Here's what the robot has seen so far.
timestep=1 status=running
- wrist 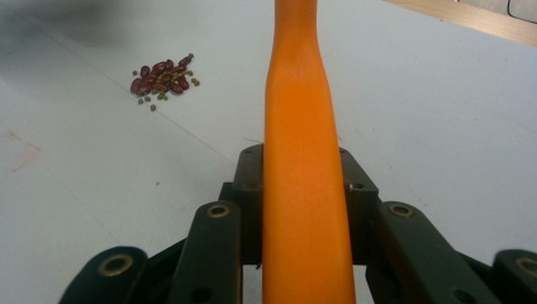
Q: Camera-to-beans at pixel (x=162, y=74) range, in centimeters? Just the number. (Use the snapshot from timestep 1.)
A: 27.1
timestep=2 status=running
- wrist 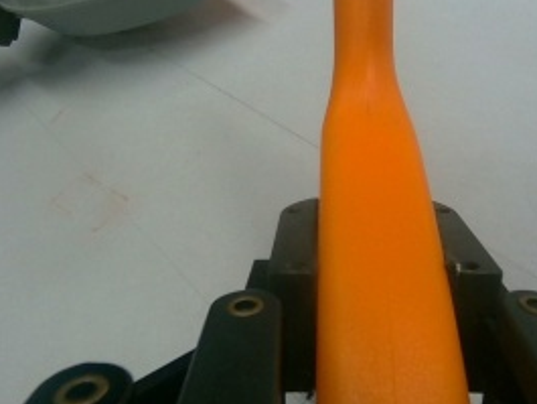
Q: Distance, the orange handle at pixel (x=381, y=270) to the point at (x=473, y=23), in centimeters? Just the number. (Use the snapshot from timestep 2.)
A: 24.4
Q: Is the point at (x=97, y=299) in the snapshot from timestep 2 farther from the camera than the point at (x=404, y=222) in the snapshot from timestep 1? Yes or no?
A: yes
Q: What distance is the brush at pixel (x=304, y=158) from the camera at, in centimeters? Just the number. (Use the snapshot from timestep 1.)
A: 8.2
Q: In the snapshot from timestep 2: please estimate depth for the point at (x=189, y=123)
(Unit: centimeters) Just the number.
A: 26.9
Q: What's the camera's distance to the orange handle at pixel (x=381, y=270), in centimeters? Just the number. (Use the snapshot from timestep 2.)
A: 7.5
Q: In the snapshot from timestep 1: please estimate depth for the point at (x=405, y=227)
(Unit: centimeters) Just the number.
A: 6.5
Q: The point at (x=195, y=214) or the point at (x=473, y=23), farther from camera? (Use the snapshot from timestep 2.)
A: point at (x=473, y=23)
